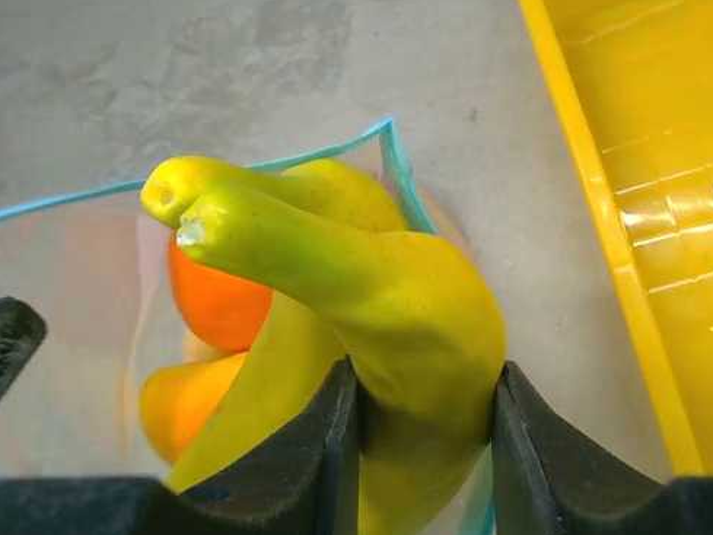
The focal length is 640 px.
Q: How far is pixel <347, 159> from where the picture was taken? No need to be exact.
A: Around 16 inches.
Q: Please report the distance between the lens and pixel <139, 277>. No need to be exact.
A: Around 17 inches.
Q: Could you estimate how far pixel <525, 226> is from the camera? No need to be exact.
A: The camera is 14 inches from pixel <525, 226>.
